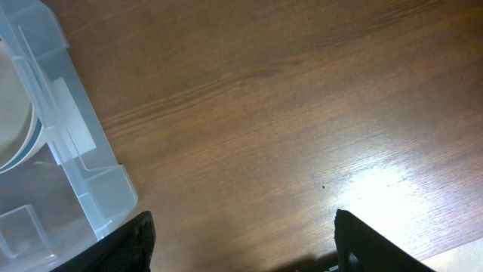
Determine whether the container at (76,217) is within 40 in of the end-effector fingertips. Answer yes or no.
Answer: Yes.
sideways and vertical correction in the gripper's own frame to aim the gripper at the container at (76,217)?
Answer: Left: 10.7 in, down: 8.7 in.
